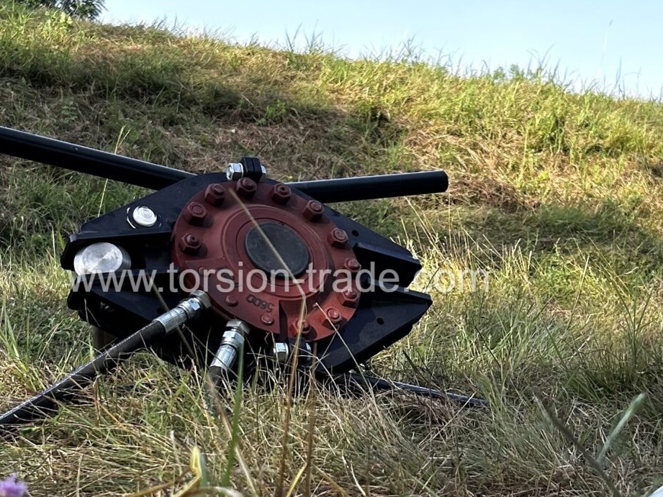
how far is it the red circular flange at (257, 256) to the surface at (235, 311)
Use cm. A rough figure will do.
Looks like 12 centimeters.
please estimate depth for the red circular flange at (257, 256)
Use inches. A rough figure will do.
92 inches.
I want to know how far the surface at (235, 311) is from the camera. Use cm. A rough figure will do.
It's 225 centimeters away.
